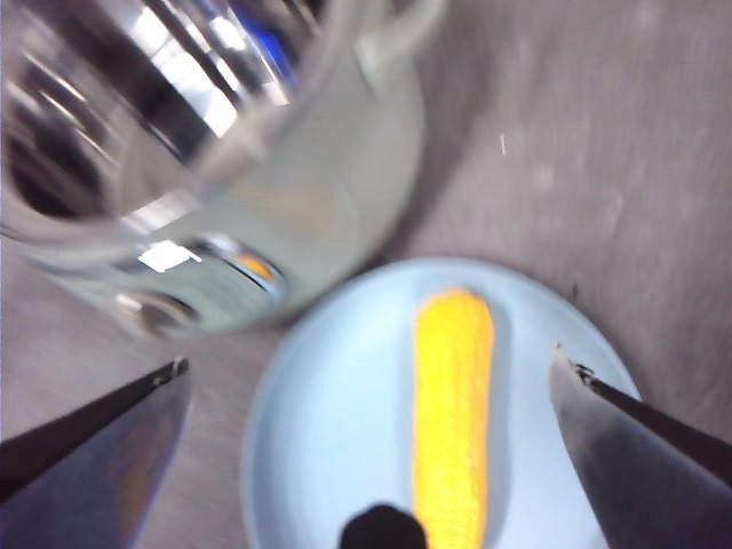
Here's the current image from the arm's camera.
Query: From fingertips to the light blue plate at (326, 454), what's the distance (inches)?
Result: 6.6
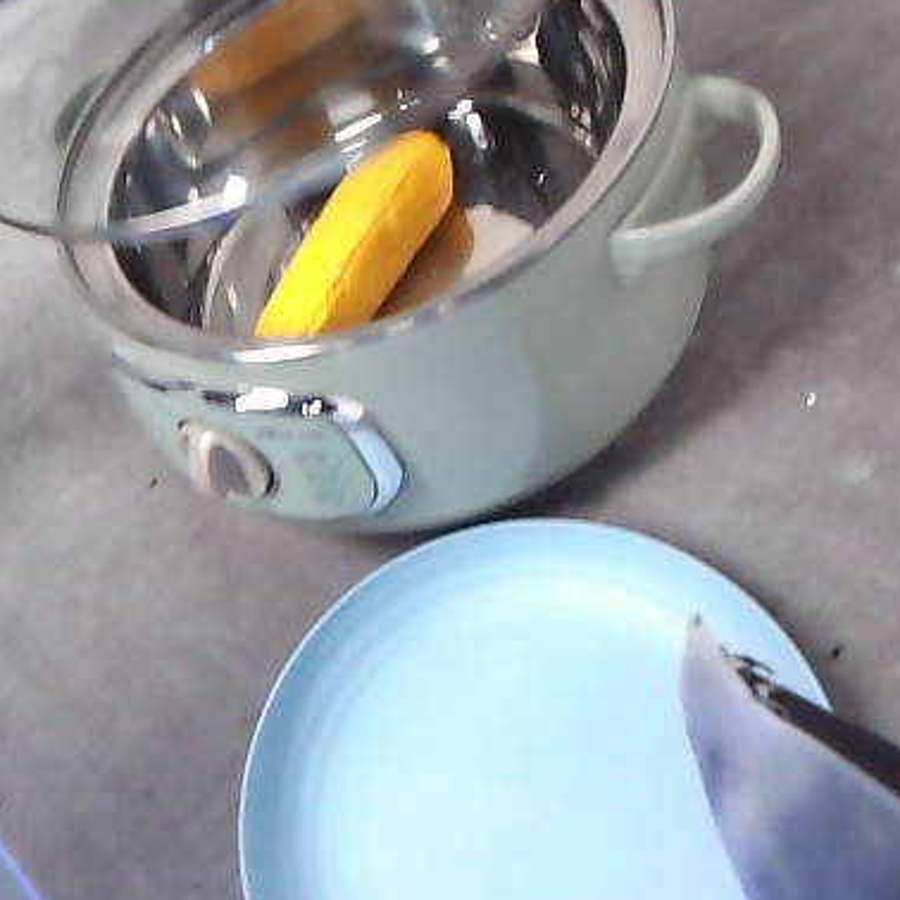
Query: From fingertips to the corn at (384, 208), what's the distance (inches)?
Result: 13.1
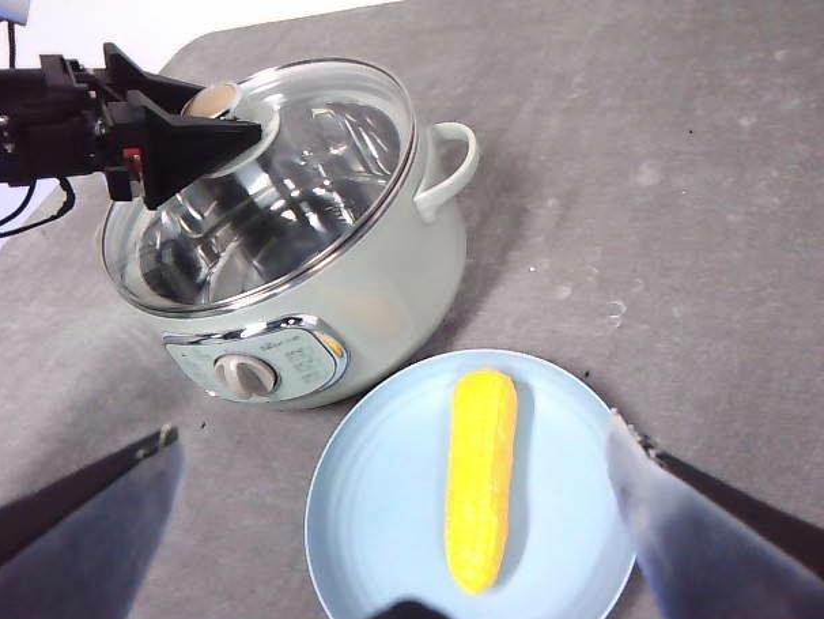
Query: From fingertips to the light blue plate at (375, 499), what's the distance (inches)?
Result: 10.8
